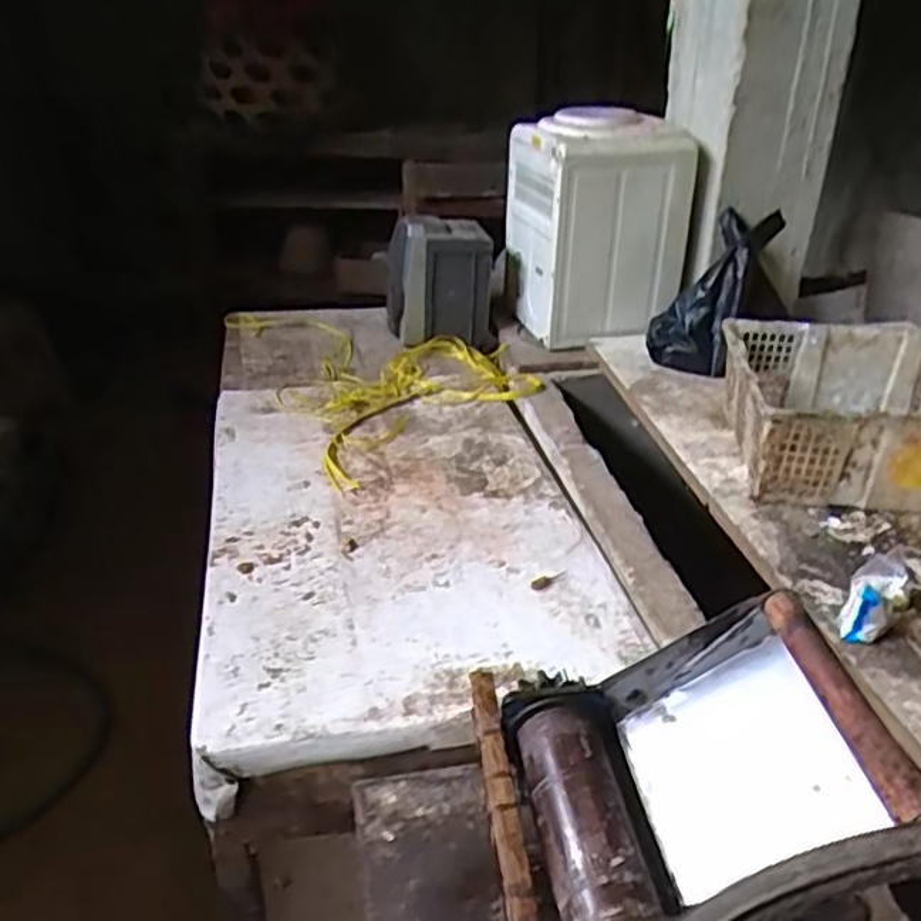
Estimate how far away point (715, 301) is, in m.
1.518
